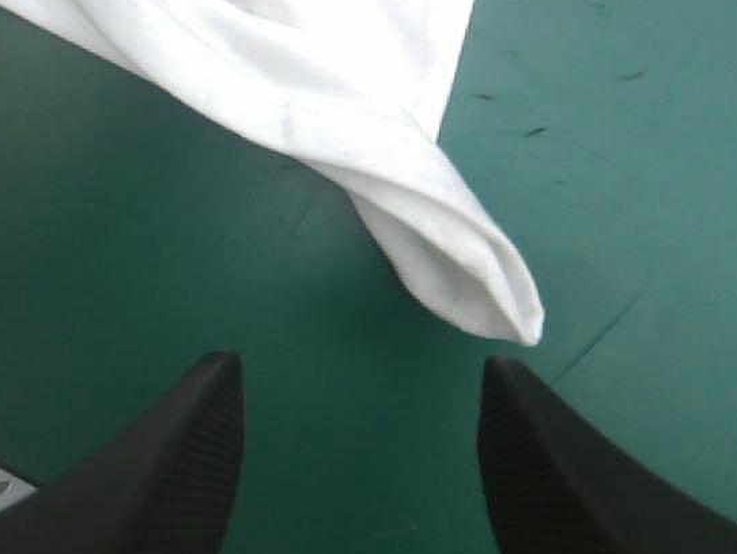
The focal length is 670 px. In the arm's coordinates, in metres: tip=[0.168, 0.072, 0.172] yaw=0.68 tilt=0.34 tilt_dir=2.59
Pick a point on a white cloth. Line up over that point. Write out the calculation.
White cloth: pixel (314, 40)
Going straight down, the gripper lands at: (389, 314)
Error right in the picture: about -0.025 m
Error up in the picture: about 0.084 m
Picture right, in the arm's axes = (cos(yaw), sin(yaw)) = (cos(0.68), sin(0.68)) = (0.778, 0.629)
Picture up, in the arm's axes = (-sin(yaw), cos(yaw)) = (-0.629, 0.778)
Move = error right * picture right + error up * picture up = -0.025 * (0.778, 0.629) + 0.084 * (-0.629, 0.778) = (-0.072, 0.050) m
New position = tip + move = (0.168, 0.072) + (-0.072, 0.050) = (0.096, 0.122) m
Length of the move = sqrt((-0.072)^2 + 0.050^2) = 0.088 m
Already lined up (within 0.02 m)? 0.088 >= 0.02, so no
